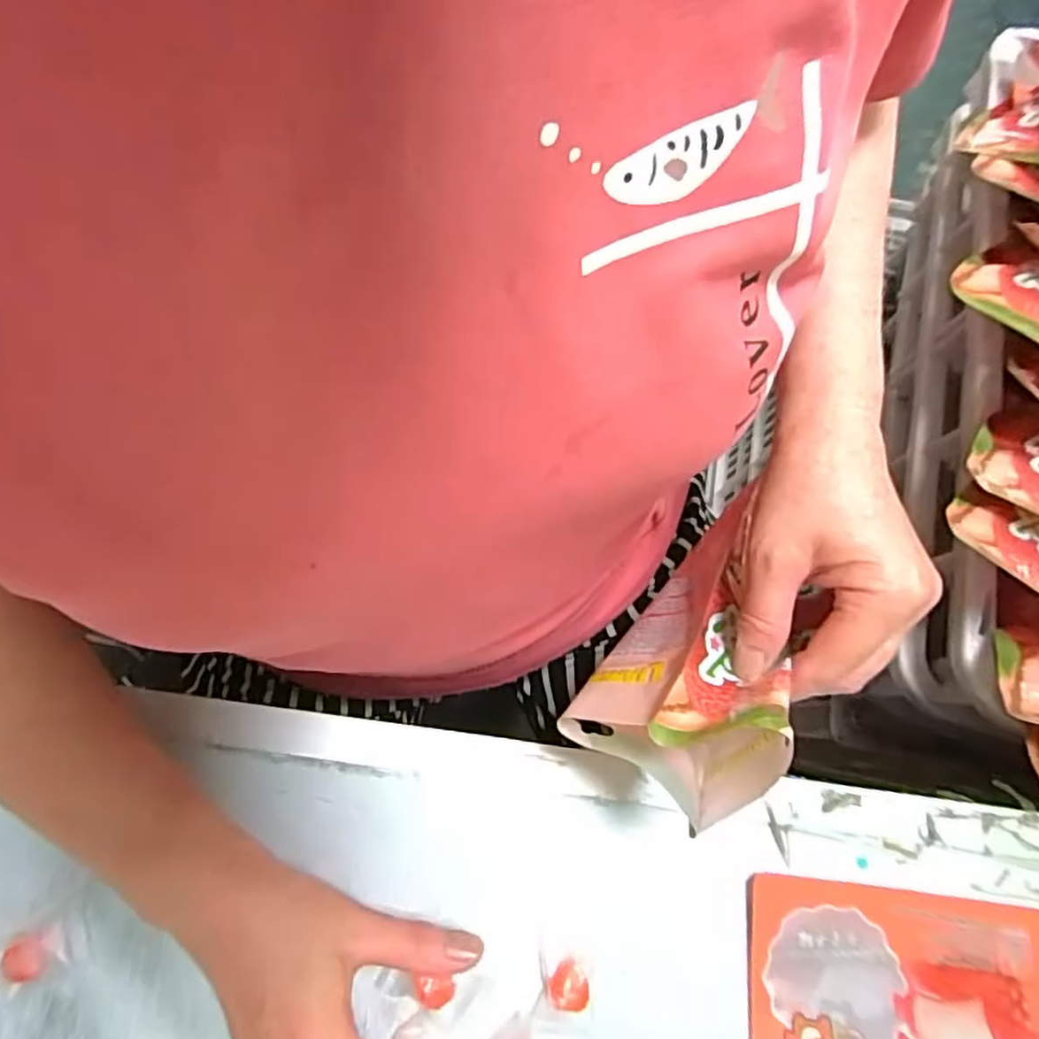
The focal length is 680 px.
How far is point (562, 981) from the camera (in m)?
0.336
